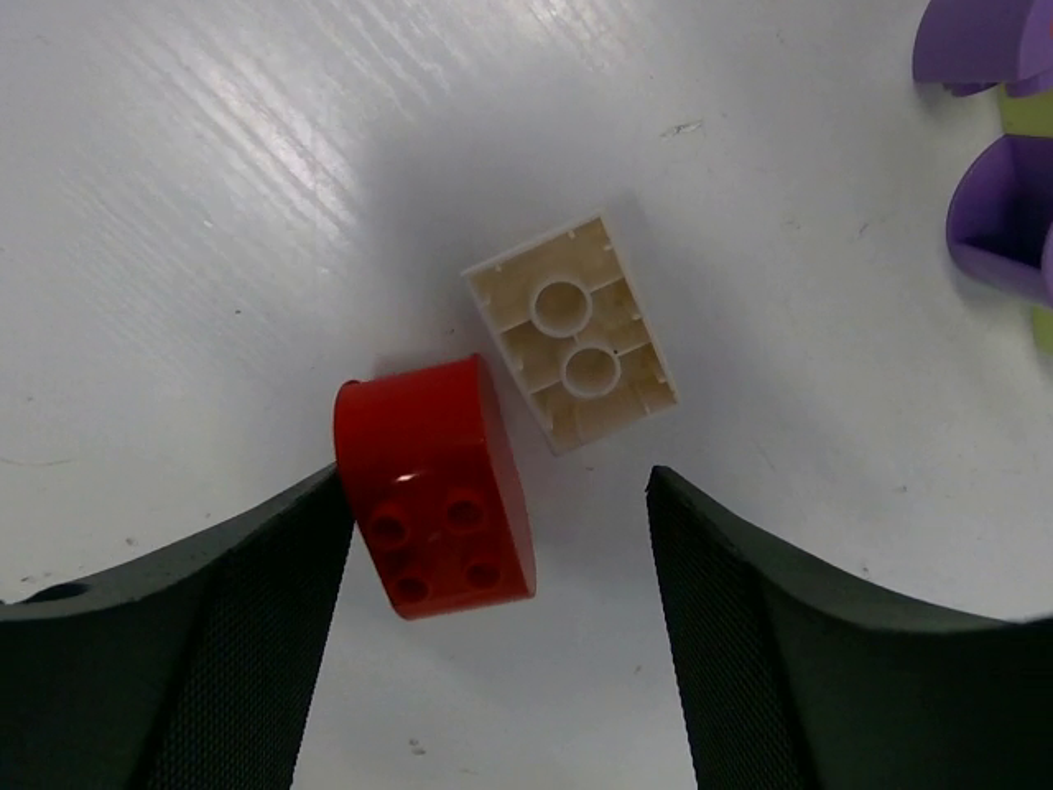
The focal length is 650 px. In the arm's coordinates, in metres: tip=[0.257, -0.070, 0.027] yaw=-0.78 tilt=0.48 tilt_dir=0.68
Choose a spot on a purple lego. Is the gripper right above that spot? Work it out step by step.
Purple lego: at (999, 218)
Where the gripper would land: (498, 475)
Error right in the picture ≈ 0.115 m
Error up in the picture ≈ 0.056 m
Picture right, in the arm's axes = (cos(yaw), sin(yaw)) = (cos(-0.78), sin(-0.78)) = (0.711, -0.703)
Picture up, in the arm's axes = (-sin(yaw), cos(yaw)) = (0.703, 0.711)
Move = error right × picture right + error up × picture up = 0.115 × (0.711, -0.703) + 0.056 × (0.703, 0.711) = (0.121, -0.041) m
Goal = tip + move = (0.257, -0.070) + (0.121, -0.041) = (0.378, -0.111) m
Distance to move = √(0.121² + (-0.041)²) = 0.128 m
Lined up (within 0.02 m)? 0.128 ≥ 0.02, so no
